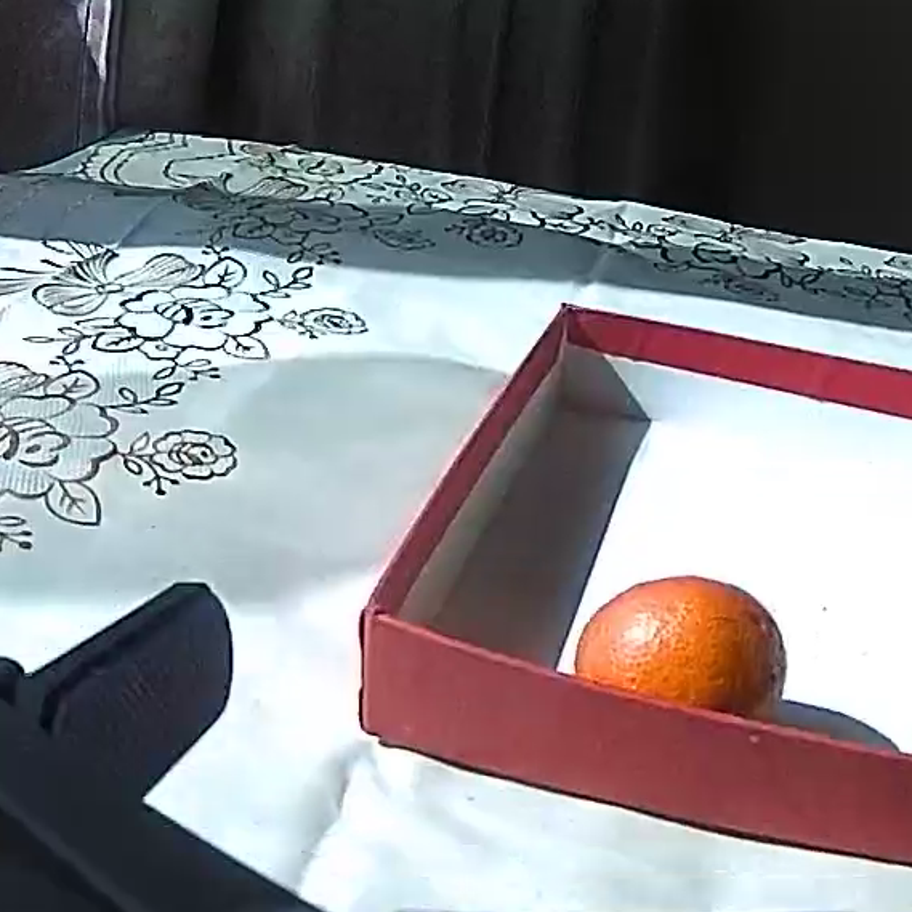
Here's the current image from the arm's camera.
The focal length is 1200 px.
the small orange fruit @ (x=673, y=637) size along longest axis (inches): 1.6
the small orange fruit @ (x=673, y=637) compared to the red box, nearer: small orange fruit
